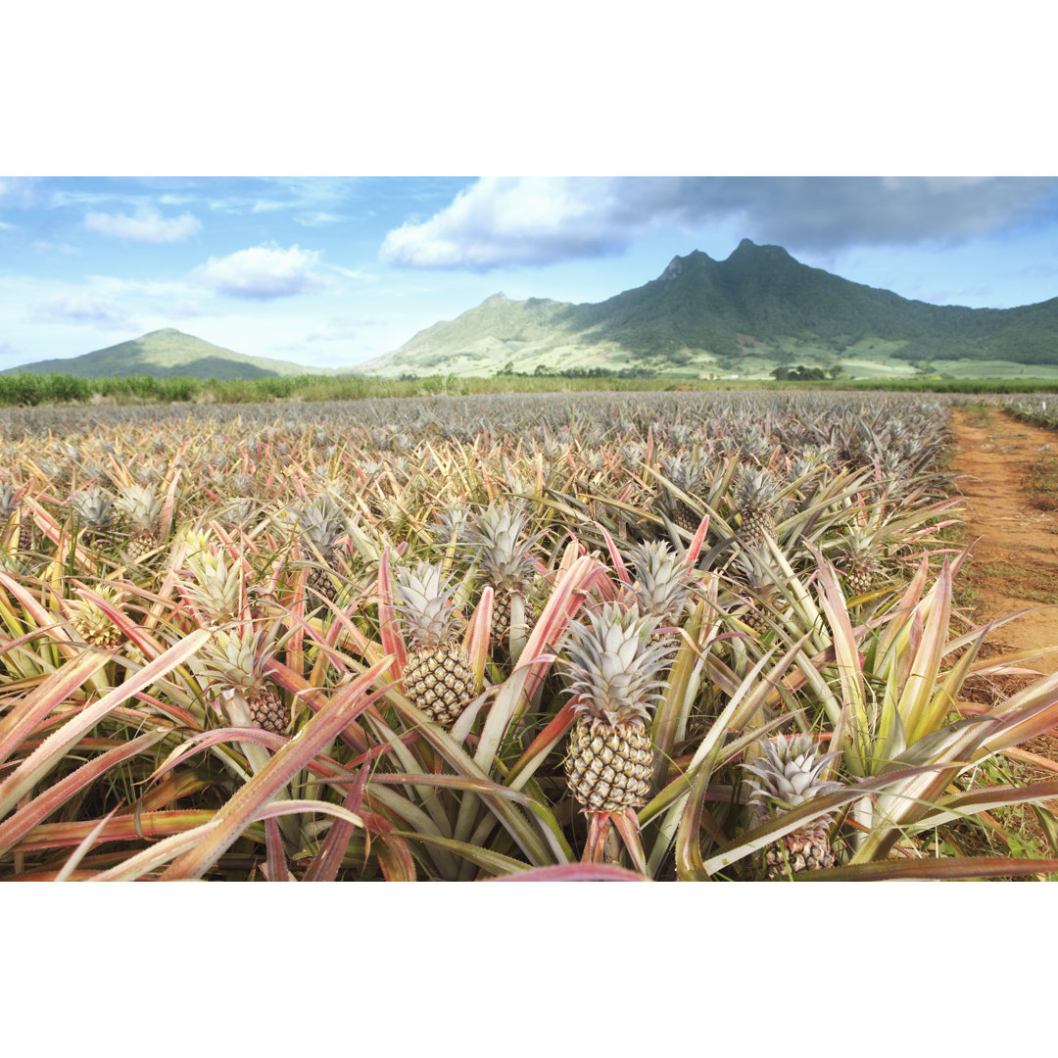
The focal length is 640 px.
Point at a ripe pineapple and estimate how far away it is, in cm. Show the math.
Pixel: (613, 708)
Edge pixels: (607, 811), (618, 606)
Size in pixels = √((618 - 607)² + (811 - 606)²) = 205 px
Actual size ≈ 26.3 cm
Distance = focal length · actual size / size in pixels = 640 · 26.3 / 205 = 82.1 cm
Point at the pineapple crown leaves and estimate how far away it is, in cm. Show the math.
Pixel: (616, 664)
Edge pixels: (615, 604), (616, 724)
Size in pixels = √((616 - 615)² + (724 - 604)²) = 120 px
Actual size ≈ 15.4 cm
Distance = focal length · actual size / size in pixels = 640 · 15.4 / 120 = 82.1 cm
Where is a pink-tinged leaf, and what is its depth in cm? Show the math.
Pixel: (279, 774)
Edge pixels: (171, 880), (389, 657)
Size in pixels = √((389 - 171)² + (880 - 657)²) = 312 px
Actual size ≈ 38.3 cm
Distance = focal length · actual size / size in pixels = 640 · 38.3 / 312 = 78.6 cm
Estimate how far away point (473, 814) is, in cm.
94.8
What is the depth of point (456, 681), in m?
0.943
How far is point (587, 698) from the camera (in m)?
0.831
